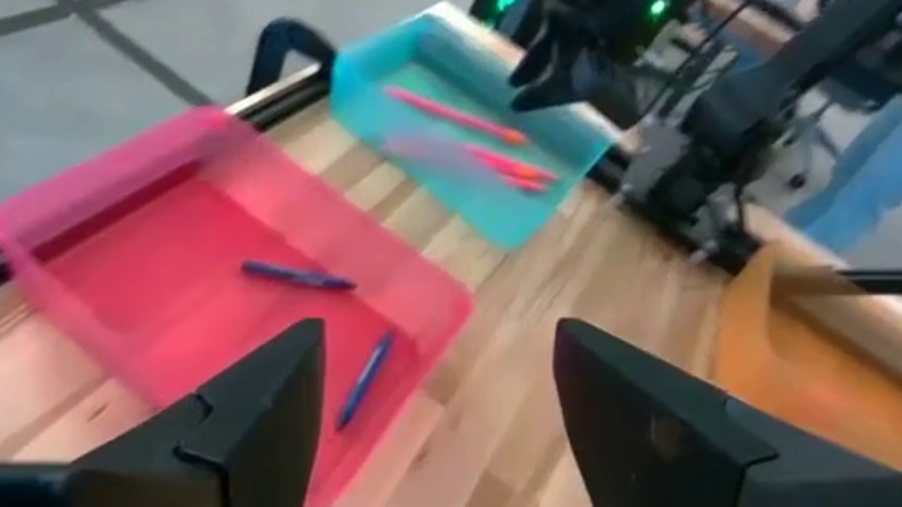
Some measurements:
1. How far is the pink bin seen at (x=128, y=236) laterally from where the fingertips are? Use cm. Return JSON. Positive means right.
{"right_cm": -20.8}
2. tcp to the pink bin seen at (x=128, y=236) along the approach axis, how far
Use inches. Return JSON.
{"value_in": 12.4}
